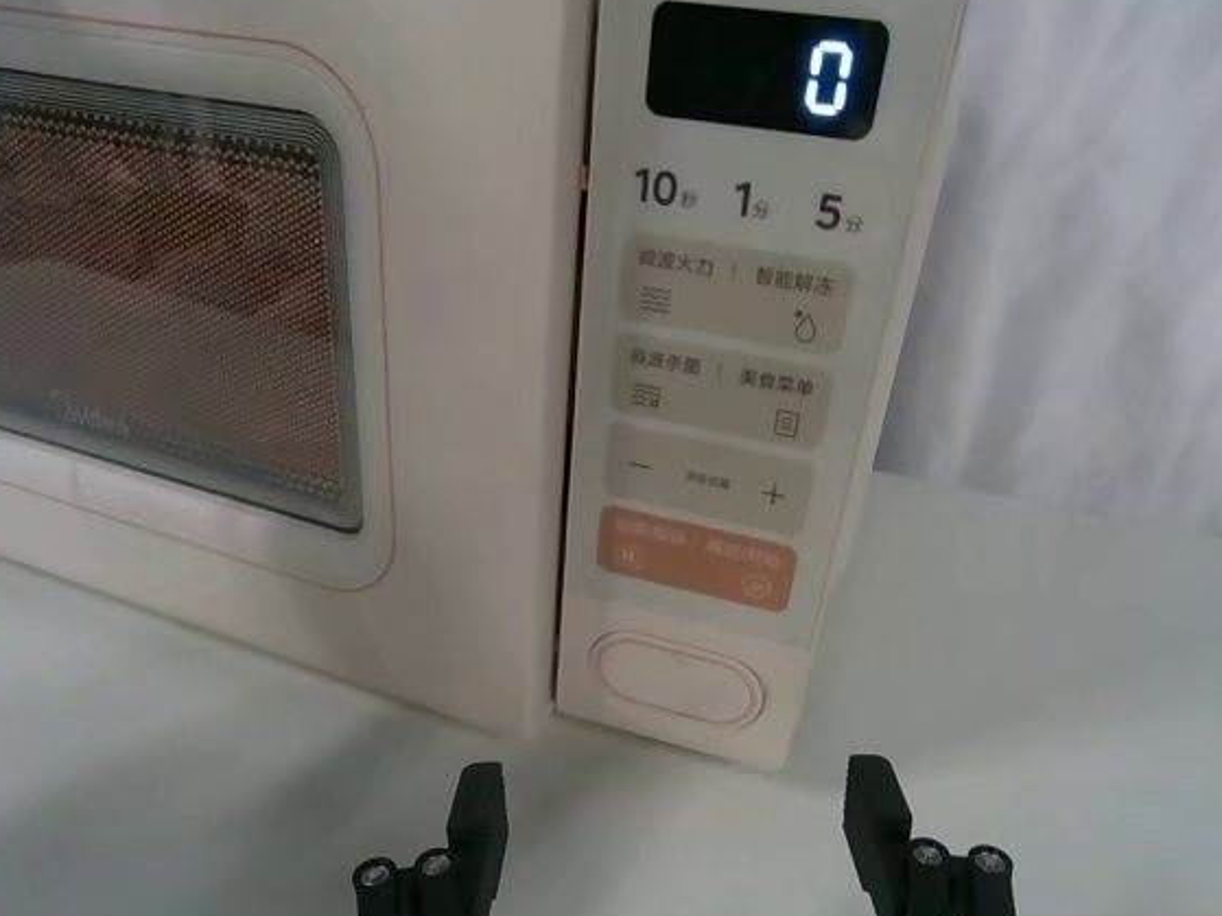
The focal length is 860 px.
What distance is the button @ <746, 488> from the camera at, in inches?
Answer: 9.3
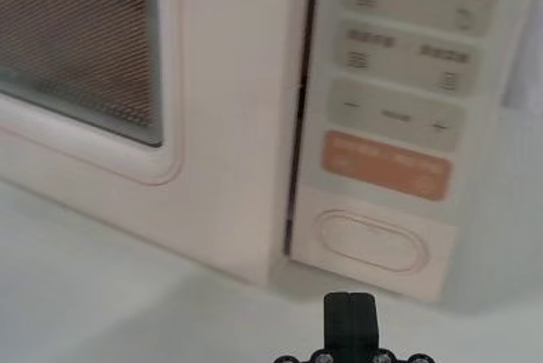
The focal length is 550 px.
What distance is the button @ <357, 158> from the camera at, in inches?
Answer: 9.8
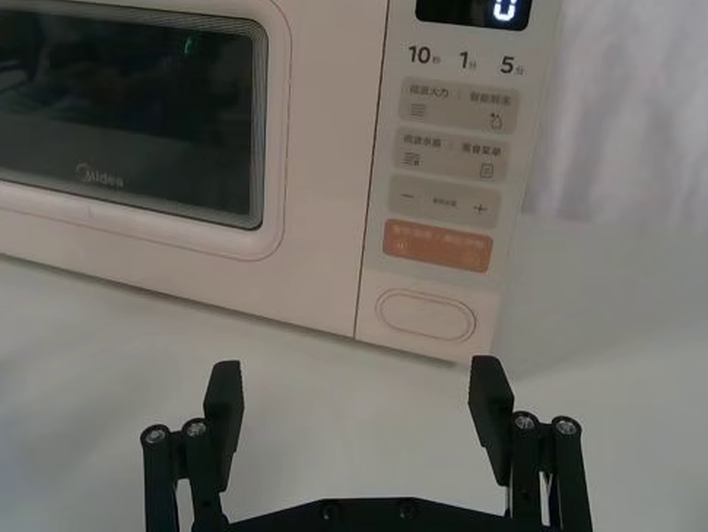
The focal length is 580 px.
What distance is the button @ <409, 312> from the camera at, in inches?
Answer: 13.2
